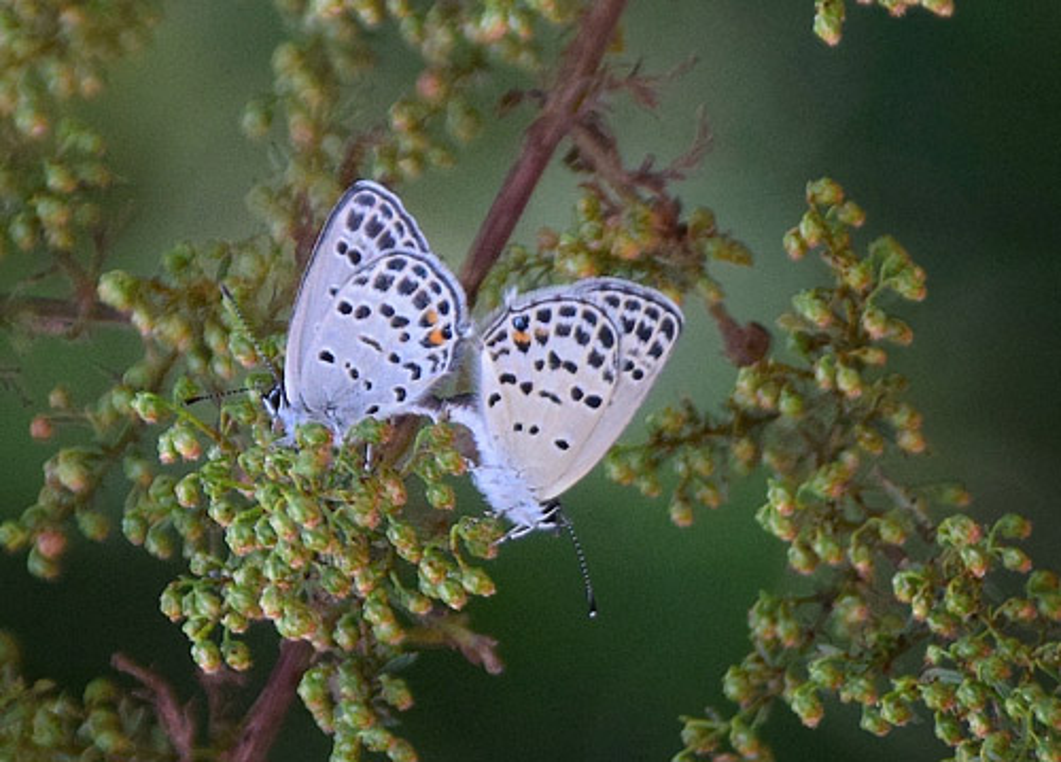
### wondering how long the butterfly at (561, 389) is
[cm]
1.5

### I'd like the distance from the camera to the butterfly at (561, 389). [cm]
13.8

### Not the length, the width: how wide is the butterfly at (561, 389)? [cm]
0.9

